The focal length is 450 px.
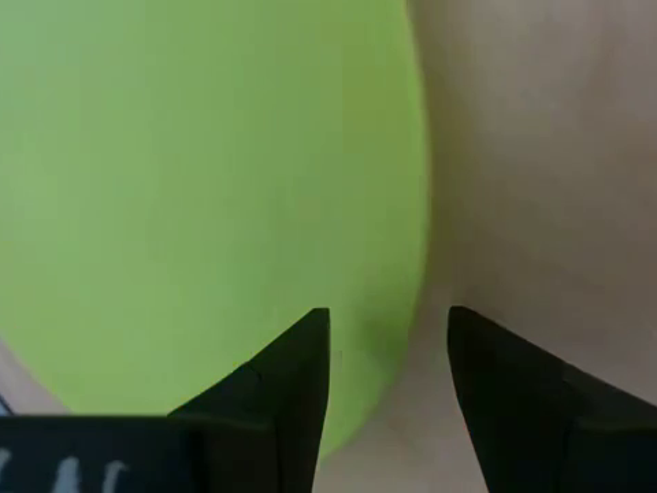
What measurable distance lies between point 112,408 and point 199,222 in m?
0.121

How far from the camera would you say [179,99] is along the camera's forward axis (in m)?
0.132

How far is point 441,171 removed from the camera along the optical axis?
0.103 m

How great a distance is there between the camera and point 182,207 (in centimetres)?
15.1

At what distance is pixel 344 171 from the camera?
115mm

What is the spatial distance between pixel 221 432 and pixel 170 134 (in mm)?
119

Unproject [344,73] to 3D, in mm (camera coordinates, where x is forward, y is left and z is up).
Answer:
(105, -4, 41)

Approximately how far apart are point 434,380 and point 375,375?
1.8 cm

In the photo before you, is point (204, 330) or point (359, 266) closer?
point (359, 266)

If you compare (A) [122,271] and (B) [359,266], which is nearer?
(B) [359,266]

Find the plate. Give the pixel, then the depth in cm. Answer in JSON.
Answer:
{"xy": [179, 180], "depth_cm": 14.6}

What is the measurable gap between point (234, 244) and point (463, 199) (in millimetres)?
75

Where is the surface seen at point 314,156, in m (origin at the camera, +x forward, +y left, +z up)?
(0.117, 0.004, 0.024)

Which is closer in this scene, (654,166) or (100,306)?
(654,166)

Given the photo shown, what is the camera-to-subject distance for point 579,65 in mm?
82

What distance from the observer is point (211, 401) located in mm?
61

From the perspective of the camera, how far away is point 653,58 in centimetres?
7.6

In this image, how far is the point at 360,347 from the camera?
0.129 m
